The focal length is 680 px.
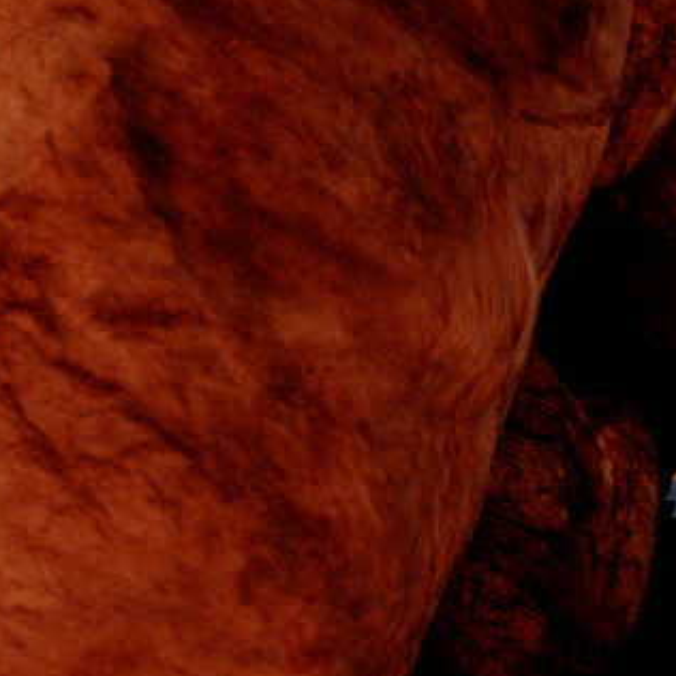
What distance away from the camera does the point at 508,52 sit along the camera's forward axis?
966 cm

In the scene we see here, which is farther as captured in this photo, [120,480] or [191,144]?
[191,144]

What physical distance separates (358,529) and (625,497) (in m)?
9.76

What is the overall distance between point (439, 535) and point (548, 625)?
258 inches

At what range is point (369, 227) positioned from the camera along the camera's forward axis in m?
7.33

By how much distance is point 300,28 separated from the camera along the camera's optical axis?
7572 mm

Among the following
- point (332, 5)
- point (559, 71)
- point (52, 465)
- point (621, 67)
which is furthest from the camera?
point (621, 67)

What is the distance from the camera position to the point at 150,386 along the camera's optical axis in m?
6.86

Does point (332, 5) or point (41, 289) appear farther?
point (332, 5)

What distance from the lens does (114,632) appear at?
6.46 metres

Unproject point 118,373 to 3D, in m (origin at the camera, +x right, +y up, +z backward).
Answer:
(-2.02, -0.37, -6.78)

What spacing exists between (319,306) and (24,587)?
12.6 feet

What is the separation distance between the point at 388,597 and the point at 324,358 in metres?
2.75

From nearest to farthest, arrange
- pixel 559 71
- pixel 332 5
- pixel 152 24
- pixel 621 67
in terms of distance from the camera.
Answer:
pixel 152 24
pixel 332 5
pixel 559 71
pixel 621 67

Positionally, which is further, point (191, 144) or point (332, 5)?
point (332, 5)

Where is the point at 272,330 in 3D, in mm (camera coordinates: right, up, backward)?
(-630, 46, -7243)

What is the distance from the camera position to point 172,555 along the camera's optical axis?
661 cm

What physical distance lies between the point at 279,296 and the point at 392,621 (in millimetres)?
3943

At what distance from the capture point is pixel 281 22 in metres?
7.48

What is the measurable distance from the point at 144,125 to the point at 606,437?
484 inches

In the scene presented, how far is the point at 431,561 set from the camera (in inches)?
322

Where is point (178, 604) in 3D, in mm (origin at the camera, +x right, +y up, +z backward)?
(-1492, -2570, -6576)

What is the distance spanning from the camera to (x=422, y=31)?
872 centimetres
